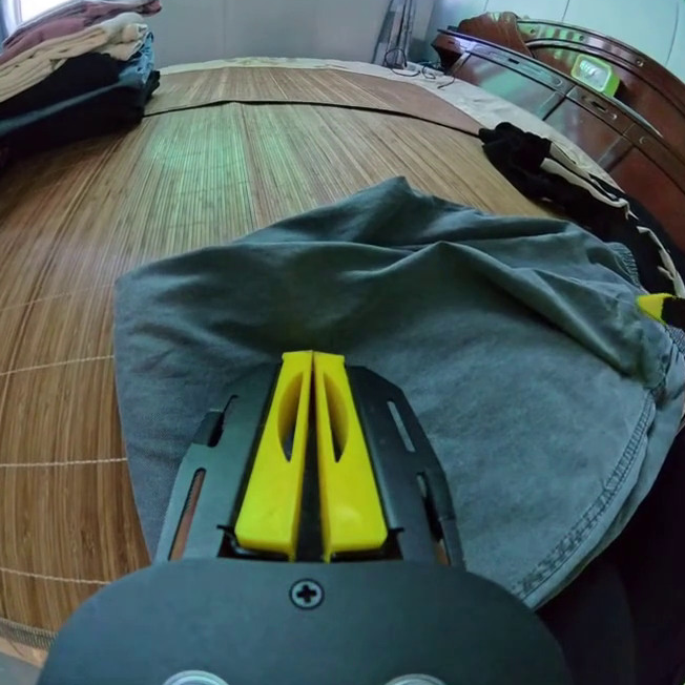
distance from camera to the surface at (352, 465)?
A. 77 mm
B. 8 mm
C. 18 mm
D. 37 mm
A
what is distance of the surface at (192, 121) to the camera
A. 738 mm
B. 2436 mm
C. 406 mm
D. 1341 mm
C
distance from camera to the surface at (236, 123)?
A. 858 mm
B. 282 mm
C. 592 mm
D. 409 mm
D
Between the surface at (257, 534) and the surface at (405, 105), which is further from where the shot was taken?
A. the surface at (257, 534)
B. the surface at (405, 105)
B
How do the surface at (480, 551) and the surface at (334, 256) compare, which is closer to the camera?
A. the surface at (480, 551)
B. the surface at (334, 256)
A
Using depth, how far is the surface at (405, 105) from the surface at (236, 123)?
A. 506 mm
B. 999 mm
A
